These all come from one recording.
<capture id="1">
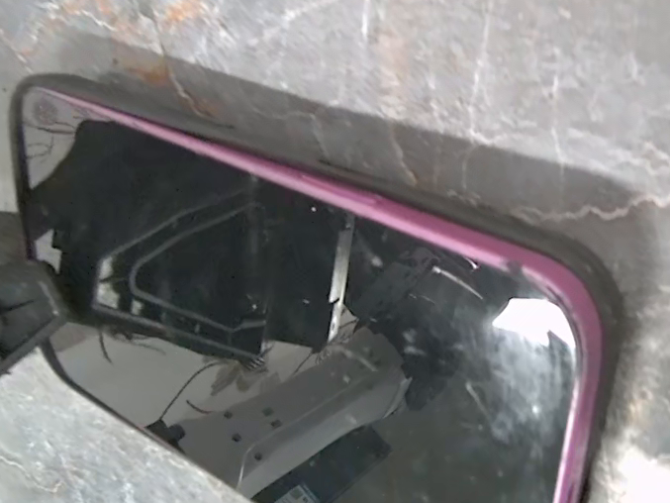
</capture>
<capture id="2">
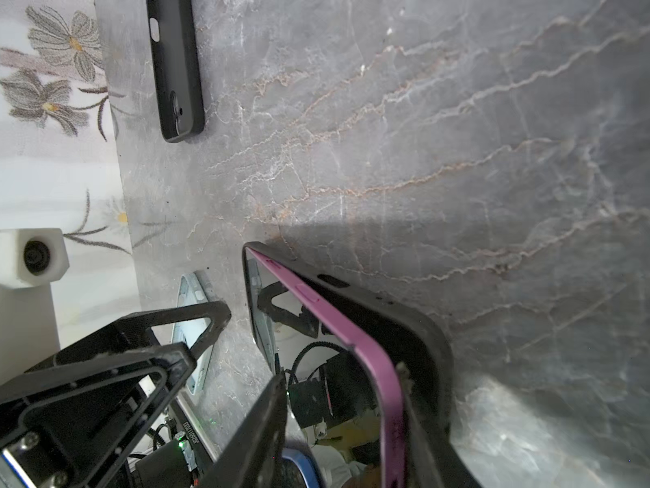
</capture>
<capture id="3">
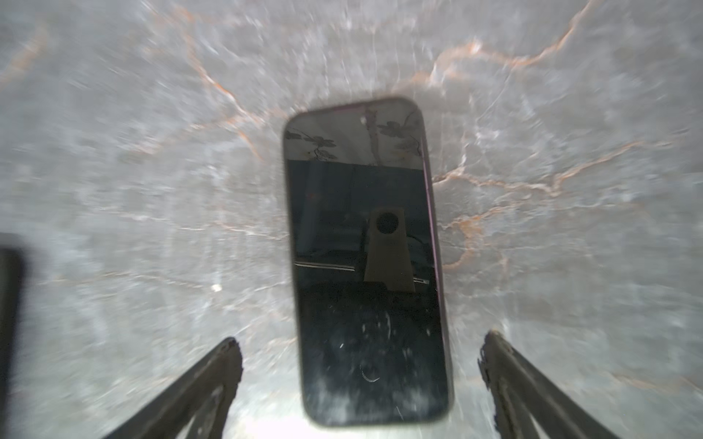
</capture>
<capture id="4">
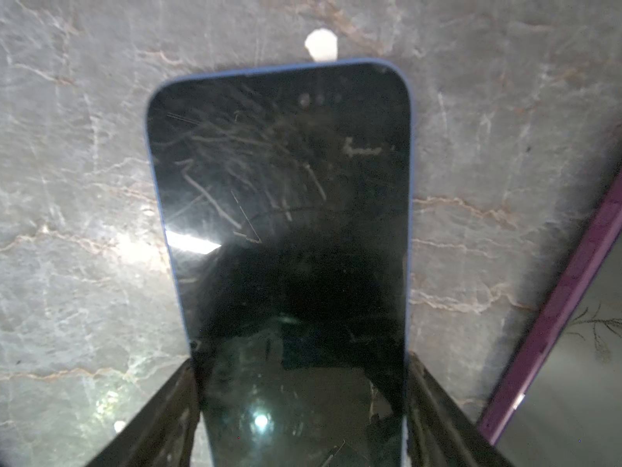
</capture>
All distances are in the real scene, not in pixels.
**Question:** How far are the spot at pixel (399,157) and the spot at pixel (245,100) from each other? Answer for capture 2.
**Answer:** Estimated: 4.9 in.

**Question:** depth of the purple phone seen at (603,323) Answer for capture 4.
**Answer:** I'd say 3.5 in.

